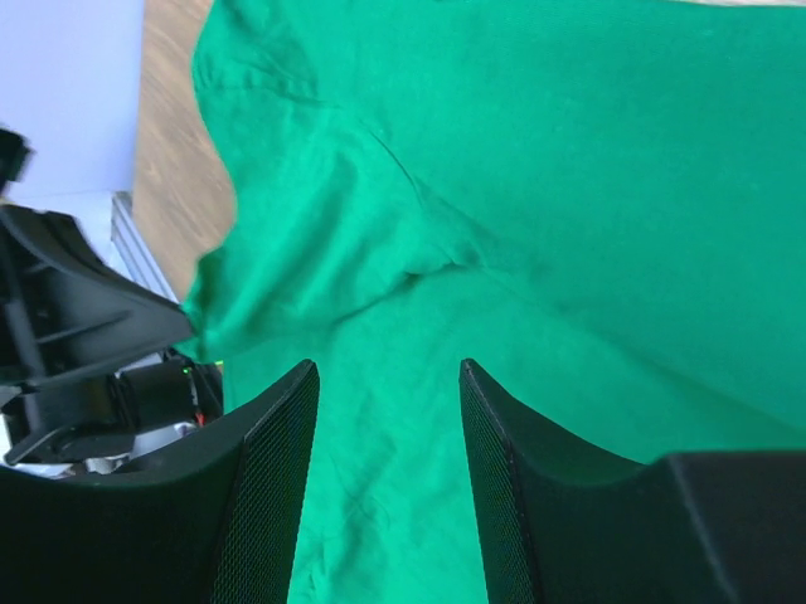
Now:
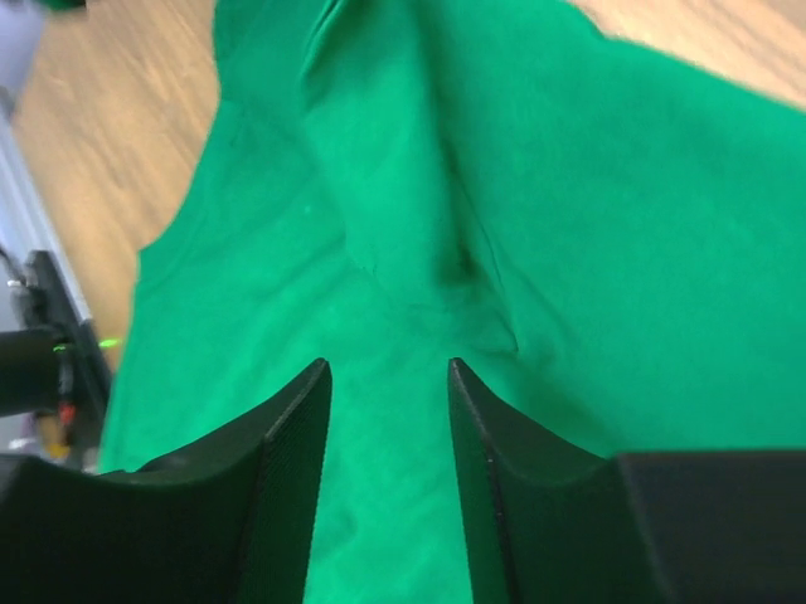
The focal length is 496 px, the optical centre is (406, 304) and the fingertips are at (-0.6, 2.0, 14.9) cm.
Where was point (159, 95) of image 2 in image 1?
[208, 156]
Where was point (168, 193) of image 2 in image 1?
[227, 226]
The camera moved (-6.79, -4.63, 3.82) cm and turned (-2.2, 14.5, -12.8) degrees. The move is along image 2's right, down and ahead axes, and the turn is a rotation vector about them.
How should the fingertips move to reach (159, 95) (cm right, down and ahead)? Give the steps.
Same point in image 1: (208, 156)
Lens distortion: small
Without the rotation = (208, 156) rotated by (2.2, -14.5, 12.8) degrees = (88, 50)
Disparity in x = 88 − 159 = -71 px
Pixels from centre = 88 − 406 = -318 px
Depth = (focal length × move right − pixels from centre × move ahead) / disparity = (496 × (-6.79) − (-318) × 3.82) / (-71) = (-3367.84 − (-1214.76)) / (-71) = -2153.08 / (-71) = 30.3 cm
Right of the camera ≈ -15.3 cm
Down from the camera ≈ -13.0 cm
Offset = (right, down, depth) − fingertips = (-15.3, -13.0, 30.3) − (-0.6, 2.0, 14.9) = (-14.7, -15.0, 15.4) cm
Would closing now pinch that exact spot? no
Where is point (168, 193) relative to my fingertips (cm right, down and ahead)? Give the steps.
Same point in image 1: (227, 226)
Lens distortion: small
Without the rotation = (227, 226) rotated by (2.2, -14.5, 12.8) degrees = (95, 136)
Disparity in x = 95 − 168 = -73 px
Pixels from centre = 95 − 406 = -311 px
Depth = (focal length × move right − pixels from centre × move ahead) / disparity = (496 × (-6.79) − (-311) × 3.82) / (-73) = (-3367.84 − (-1188.02)) / (-73) = -2179.82 / (-73) = 29.9 cm
Right of the camera ≈ -14.5 cm
Down from the camera ≈ -6.8 cm
Offset = (right, down, depth) − fingertips = (-14.5, -6.8, 29.9) − (-0.6, 2.0, 14.9) = (-13.9, -8.8, 15.0) cm
Would closing now pinch that exact spot? no
